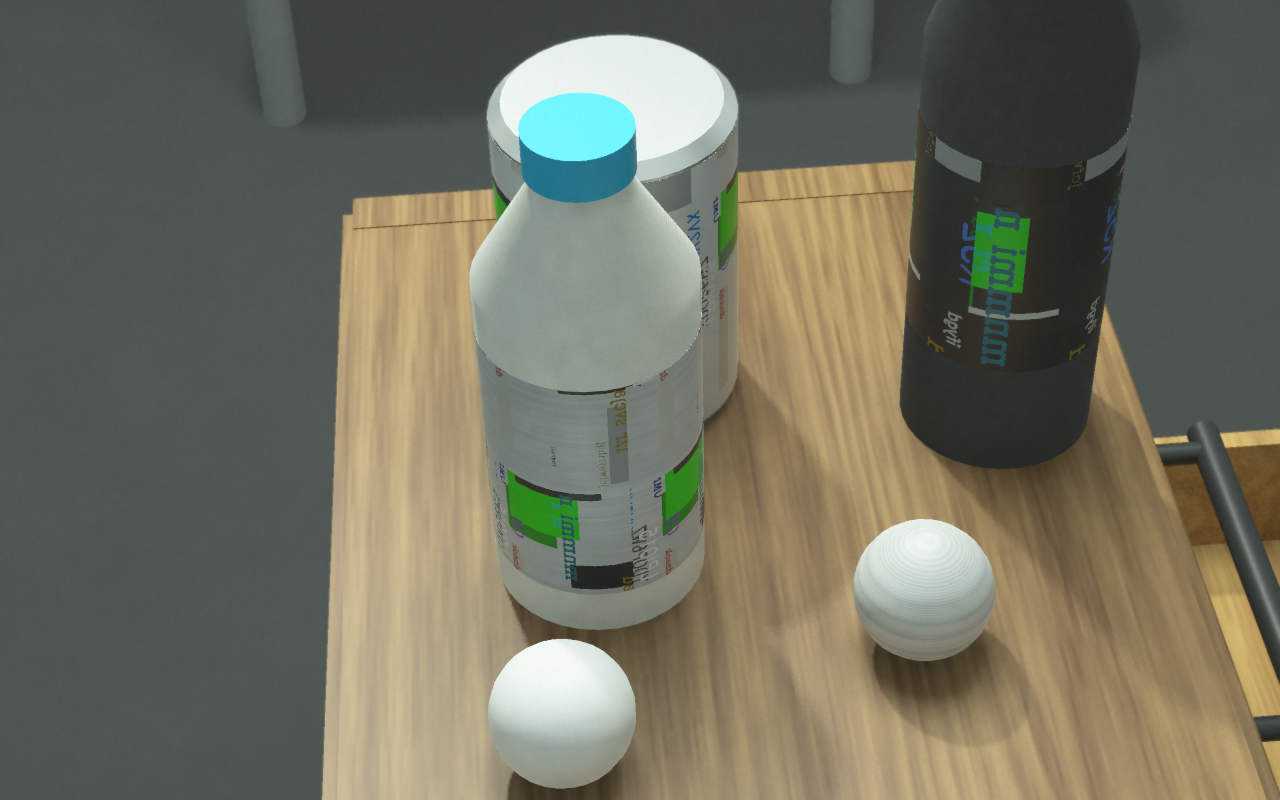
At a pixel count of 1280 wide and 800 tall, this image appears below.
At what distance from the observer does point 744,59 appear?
154.0 cm

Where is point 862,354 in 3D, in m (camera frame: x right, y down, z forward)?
(0.073, -0.015, 0.743)

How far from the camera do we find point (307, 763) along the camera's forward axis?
3.603ft

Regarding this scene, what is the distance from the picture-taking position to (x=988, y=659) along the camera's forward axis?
0.644 meters

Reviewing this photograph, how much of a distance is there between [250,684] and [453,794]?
54.4 cm

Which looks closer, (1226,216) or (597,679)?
(597,679)

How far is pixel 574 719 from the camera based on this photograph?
0.588 metres

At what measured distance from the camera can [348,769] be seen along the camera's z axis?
621 millimetres

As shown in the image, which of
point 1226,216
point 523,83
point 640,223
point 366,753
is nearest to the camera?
point 640,223

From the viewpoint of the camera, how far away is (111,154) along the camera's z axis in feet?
4.850

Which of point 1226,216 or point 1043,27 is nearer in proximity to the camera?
point 1043,27

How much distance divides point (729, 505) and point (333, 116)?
87.2 centimetres

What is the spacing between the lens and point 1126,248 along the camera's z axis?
1376 mm

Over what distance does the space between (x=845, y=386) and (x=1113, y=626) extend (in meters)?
0.127

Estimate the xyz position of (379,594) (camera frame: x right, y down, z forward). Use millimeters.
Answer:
(-77, 58, 669)

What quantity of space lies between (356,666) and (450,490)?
0.246ft

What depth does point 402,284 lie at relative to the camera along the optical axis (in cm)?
77.7
